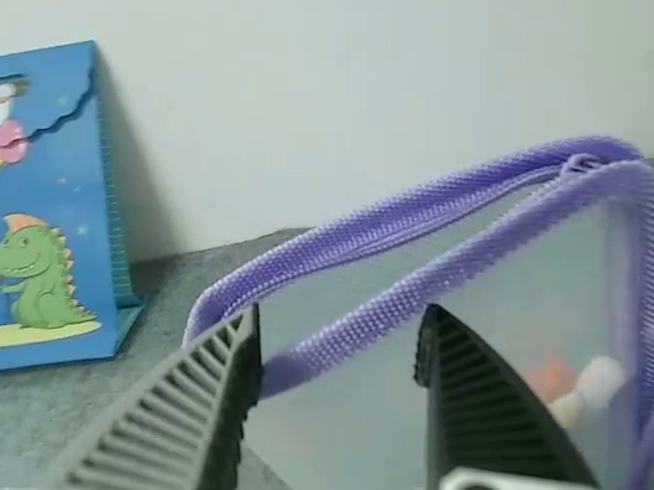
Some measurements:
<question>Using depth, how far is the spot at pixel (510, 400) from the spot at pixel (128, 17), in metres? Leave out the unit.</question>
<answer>0.463</answer>
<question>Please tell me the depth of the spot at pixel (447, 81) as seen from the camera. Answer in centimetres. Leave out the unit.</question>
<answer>48.6</answer>
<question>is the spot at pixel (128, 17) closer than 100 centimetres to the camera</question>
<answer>Yes</answer>
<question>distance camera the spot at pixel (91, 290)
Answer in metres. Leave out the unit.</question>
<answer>0.459</answer>
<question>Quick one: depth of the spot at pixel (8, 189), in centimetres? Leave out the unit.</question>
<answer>46.1</answer>
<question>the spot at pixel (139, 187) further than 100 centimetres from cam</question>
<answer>No</answer>
